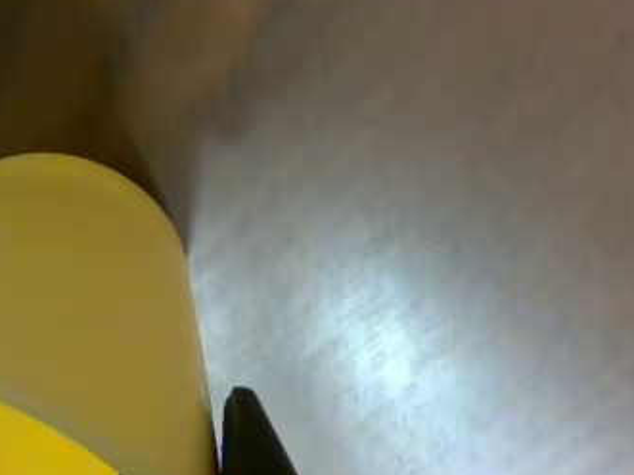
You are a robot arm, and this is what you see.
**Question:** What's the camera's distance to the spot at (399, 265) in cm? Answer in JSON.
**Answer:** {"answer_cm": 14.8}

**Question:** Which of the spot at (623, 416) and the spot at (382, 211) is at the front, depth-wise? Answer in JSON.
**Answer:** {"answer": "spot at (382, 211)"}

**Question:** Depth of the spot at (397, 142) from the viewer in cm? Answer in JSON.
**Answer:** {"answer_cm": 13.4}

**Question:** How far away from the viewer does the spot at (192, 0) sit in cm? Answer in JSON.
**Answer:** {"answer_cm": 11.3}

